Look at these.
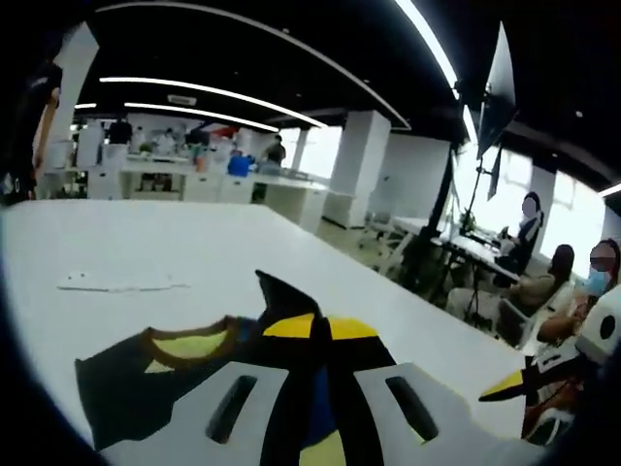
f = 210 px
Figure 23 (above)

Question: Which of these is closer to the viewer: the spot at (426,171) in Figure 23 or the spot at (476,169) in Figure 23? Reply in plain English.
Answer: The spot at (476,169) in Figure 23 is closer.

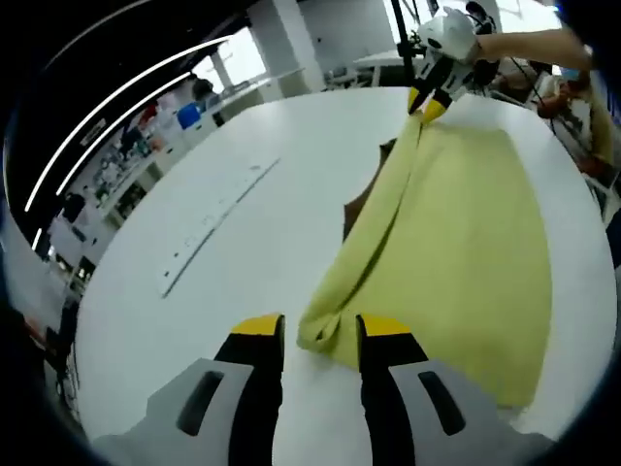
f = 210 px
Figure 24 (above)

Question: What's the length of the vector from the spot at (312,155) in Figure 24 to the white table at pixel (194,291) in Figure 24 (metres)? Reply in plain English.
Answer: They're about 0.26 meters apart.

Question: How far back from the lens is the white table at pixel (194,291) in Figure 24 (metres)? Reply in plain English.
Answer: Roughly 0.20 meters.

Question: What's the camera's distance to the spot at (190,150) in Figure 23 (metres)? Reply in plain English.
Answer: 4.11 meters.

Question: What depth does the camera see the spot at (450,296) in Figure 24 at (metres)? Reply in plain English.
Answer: Roughly 0.12 meters from the viewpoint.

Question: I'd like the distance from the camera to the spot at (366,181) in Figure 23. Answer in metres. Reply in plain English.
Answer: Approximately 4.10 meters.

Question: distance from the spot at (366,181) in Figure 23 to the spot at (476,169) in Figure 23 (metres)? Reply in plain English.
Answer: That's roughly 2.97 meters.

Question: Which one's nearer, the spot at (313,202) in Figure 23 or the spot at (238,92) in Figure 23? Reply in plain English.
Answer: The spot at (313,202) in Figure 23 is nearer the lens.

